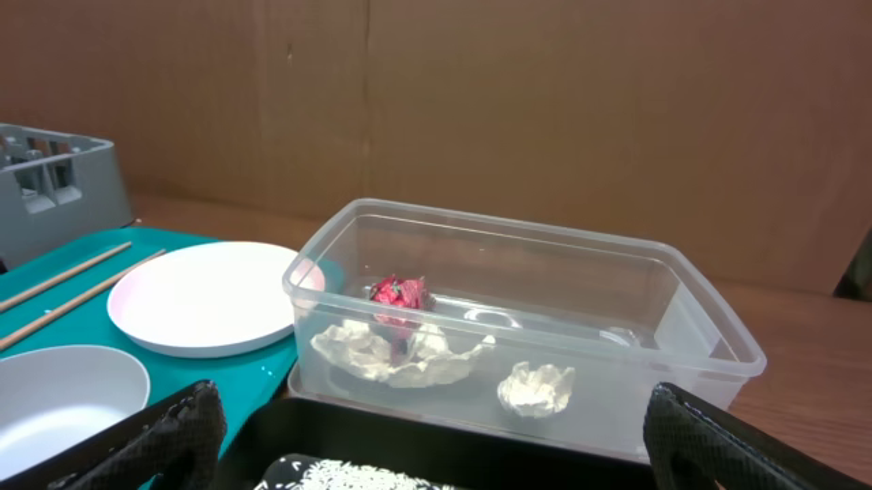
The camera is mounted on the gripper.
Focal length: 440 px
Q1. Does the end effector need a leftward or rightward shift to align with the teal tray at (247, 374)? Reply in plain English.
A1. It's left for the teal tray.

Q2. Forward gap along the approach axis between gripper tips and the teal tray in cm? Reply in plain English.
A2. 20.3 centimetres from the fingertips.

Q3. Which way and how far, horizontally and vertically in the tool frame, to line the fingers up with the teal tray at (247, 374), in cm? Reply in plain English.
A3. You'd move 14.9 centimetres to the left and 17.1 centimetres down.

